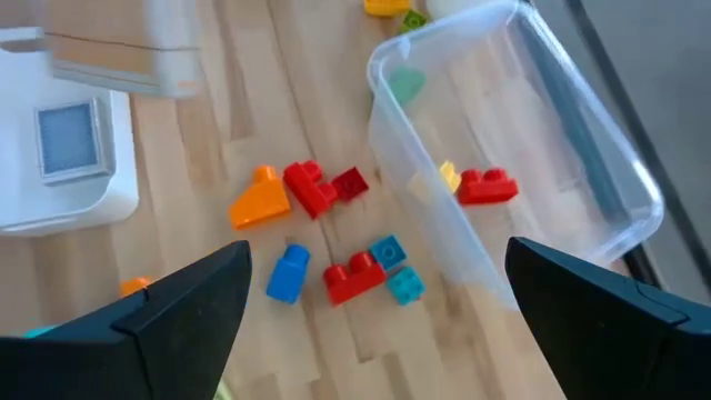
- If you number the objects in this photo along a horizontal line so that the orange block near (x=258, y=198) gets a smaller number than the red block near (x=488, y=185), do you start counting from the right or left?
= left
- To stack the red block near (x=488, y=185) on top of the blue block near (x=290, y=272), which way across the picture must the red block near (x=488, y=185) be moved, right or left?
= left
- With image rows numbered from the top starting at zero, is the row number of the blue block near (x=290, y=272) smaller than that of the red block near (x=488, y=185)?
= no
